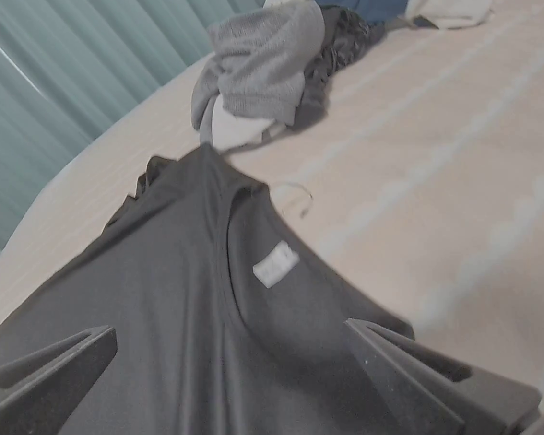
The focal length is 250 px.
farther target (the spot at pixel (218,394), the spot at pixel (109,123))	the spot at pixel (109,123)
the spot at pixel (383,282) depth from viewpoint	14.8 centimetres
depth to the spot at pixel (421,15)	28.7 centimetres
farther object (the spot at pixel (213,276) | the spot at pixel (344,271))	the spot at pixel (213,276)
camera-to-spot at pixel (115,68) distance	109.1 centimetres
